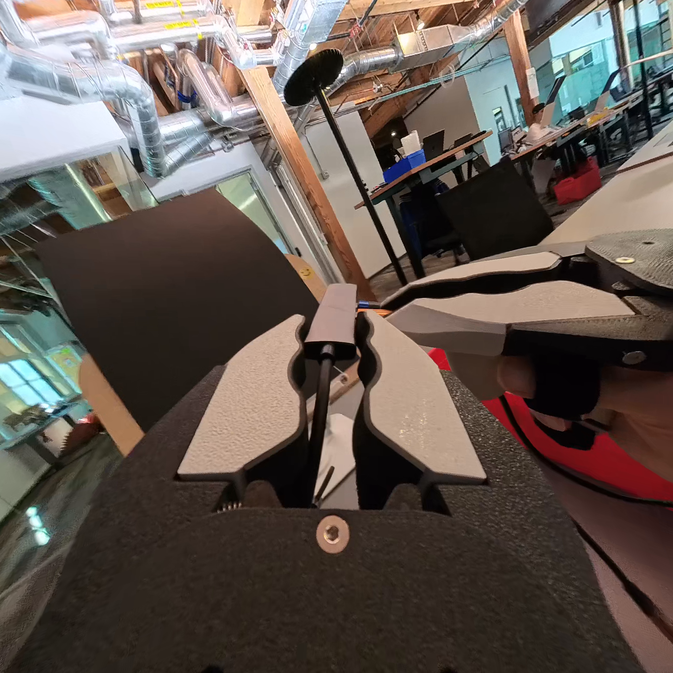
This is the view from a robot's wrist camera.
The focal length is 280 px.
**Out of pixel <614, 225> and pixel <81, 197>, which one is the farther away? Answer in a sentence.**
Pixel <81, 197> sits farther back.

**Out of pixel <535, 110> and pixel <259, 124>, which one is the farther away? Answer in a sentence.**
Pixel <535, 110> sits farther back.

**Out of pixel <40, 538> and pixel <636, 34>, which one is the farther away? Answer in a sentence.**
Pixel <636, 34> sits farther back.

